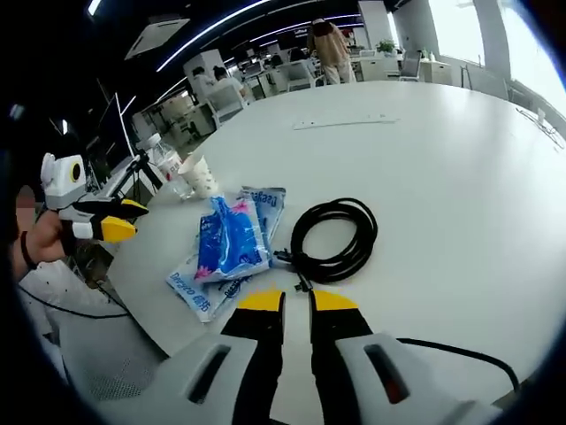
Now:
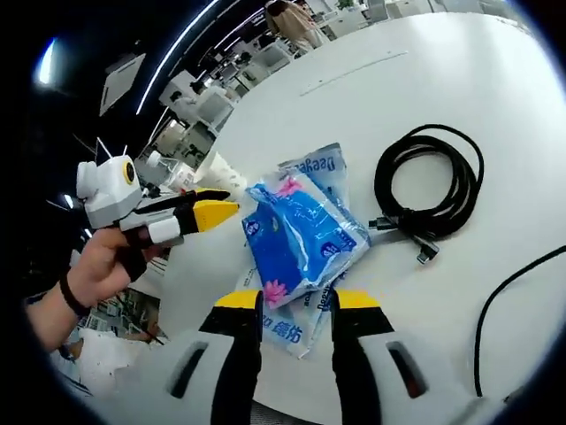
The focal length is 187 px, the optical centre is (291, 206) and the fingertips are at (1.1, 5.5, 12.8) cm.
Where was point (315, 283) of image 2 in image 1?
[224, 274]
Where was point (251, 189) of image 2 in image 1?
[213, 198]
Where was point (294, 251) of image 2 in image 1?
[222, 251]
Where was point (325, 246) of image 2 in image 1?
[243, 256]
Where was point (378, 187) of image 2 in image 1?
[295, 230]
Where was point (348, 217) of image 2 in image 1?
[265, 243]
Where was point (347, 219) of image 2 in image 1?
[264, 244]
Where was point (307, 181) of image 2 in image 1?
[252, 208]
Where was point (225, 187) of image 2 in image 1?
[200, 187]
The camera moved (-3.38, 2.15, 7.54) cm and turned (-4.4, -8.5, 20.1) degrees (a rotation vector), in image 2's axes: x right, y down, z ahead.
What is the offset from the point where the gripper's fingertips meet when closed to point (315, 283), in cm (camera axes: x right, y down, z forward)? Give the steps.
Same point in image 1: (224, 274)
Lens distortion: too large to triangulate
Depth by eye ≈ 11.8 cm
Right of the camera ≈ 1.6 cm
Down from the camera ≈ 5.2 cm
Offset = (right, down, depth) − fingertips = (1.6, 5.2, 11.8) − (1.1, 5.5, 12.8) = (0.5, -0.3, -1.0) cm
Between the fingers? yes
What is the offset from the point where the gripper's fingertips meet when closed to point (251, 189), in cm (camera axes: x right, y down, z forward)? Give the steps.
Same point in image 1: (213, 198)
Lens distortion: too large to triangulate
Depth by eye ≈ 20.1 cm
Right of the camera = (x − centre x) × depth ÷ focal length = (251 − 291) × 20.1 ÷ 187 = -4.3 cm
Down from the camera = (y − centre y) × depth ÷ focal length = (189 − 206) × 20.1 ÷ 187 = -1.8 cm
Offset = (right, down, depth) − fingertips = (-4.3, -1.8, 20.1) − (1.1, 5.5, 12.8) = (-5.4, -7.3, 7.3) cm
Between the fingers? no
